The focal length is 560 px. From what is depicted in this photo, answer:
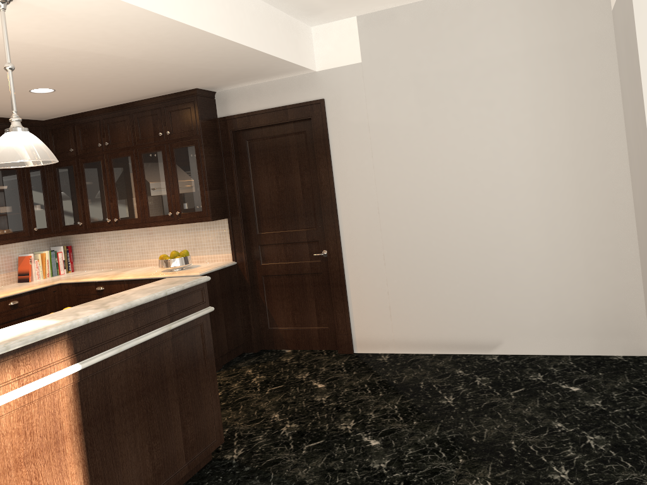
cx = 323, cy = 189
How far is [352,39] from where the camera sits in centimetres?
494

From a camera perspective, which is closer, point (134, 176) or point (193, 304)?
point (193, 304)

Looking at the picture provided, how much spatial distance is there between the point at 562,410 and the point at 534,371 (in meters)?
0.70

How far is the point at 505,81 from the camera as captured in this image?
14.6ft

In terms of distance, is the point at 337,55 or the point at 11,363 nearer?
the point at 11,363

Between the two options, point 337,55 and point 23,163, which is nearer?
point 23,163

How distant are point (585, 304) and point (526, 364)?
2.15ft

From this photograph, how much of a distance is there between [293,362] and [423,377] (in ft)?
4.20

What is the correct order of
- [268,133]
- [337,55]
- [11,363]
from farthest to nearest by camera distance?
[268,133] > [337,55] > [11,363]

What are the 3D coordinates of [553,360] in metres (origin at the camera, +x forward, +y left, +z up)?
(4.32, -1.78, -1.32)

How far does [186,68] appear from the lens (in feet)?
14.4

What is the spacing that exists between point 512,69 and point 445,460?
2.93 metres

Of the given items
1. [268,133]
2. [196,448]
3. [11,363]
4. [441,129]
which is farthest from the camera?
[268,133]

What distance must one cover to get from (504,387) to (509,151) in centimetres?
180

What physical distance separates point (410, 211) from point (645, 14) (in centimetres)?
230

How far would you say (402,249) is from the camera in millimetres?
4858

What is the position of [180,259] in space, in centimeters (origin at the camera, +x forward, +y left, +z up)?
(524, 134, -66)

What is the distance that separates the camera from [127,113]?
18.2ft

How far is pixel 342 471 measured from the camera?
302 cm

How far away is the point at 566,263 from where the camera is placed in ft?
14.3

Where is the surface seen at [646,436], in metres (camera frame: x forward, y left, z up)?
(3.01, -1.74, -1.33)

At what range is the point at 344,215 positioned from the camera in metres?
5.05

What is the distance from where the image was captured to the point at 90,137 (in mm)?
5772
